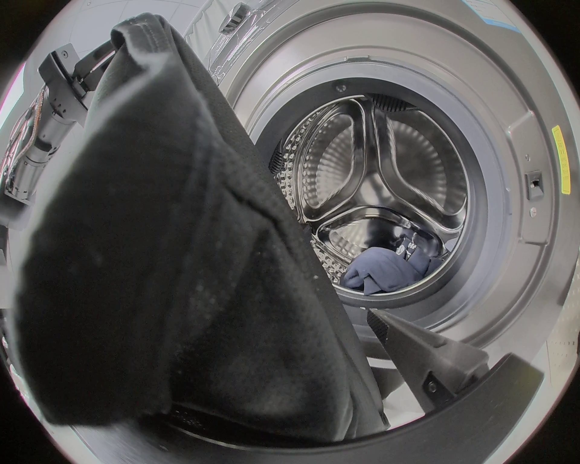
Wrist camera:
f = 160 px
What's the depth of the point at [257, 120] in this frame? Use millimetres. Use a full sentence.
The range from the camera to the point at [257, 120] is 162 mm.
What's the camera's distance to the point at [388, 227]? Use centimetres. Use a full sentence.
The distance from the camera to the point at [388, 227] is 41.7 cm.
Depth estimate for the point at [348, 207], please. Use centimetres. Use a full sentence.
Looking through the camera, the point at [348, 207] is about 42.4 cm away.
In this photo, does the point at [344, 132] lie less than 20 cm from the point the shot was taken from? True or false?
false
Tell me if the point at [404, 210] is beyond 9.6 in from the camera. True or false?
true
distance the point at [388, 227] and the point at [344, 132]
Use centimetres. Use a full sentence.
The segment joining the point at [388, 227] and the point at [344, 132] has a length of 29.9 cm.
